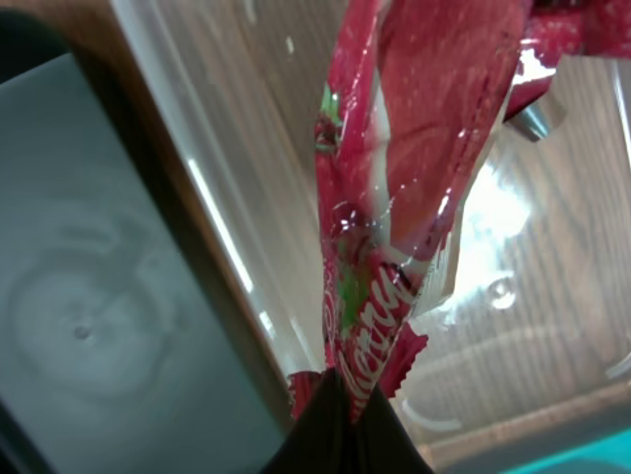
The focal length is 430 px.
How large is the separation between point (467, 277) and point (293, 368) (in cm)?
11.0

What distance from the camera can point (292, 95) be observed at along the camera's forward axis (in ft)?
0.678

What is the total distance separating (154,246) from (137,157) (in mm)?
46

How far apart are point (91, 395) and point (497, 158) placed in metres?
0.261

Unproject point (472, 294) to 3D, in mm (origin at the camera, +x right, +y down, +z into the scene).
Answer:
(87, 32, 229)

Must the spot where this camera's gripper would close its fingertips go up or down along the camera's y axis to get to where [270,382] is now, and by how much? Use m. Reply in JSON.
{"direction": "down", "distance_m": 0.050}

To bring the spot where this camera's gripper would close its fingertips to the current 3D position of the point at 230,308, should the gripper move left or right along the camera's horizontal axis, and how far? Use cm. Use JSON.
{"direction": "left", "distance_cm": 5.3}

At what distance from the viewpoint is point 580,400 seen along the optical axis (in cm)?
24.5

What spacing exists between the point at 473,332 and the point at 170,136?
0.630 ft

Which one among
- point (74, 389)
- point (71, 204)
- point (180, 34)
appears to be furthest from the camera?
point (74, 389)

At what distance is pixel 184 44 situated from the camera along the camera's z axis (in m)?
0.203

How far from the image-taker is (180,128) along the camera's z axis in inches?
8.40

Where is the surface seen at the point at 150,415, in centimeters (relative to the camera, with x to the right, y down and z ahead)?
(-9.6, 10.4, 25.7)

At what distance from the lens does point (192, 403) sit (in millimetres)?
254

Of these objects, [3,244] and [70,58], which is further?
[3,244]

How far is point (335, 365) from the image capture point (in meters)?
0.085

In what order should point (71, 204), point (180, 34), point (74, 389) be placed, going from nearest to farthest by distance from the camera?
1. point (180, 34)
2. point (71, 204)
3. point (74, 389)

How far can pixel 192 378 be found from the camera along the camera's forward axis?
0.819 feet

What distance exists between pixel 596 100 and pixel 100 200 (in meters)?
0.253

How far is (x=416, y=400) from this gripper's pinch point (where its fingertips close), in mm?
175

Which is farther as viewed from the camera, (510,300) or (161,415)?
(161,415)

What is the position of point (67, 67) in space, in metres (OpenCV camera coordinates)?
(-0.115, -0.079, 0.209)

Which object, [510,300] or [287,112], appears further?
[510,300]

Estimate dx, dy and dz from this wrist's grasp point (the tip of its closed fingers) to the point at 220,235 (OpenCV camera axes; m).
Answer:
(-0.056, -0.035, 0.132)

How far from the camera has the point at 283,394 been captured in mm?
250

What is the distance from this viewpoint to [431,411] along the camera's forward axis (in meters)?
0.251

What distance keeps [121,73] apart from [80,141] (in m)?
0.040
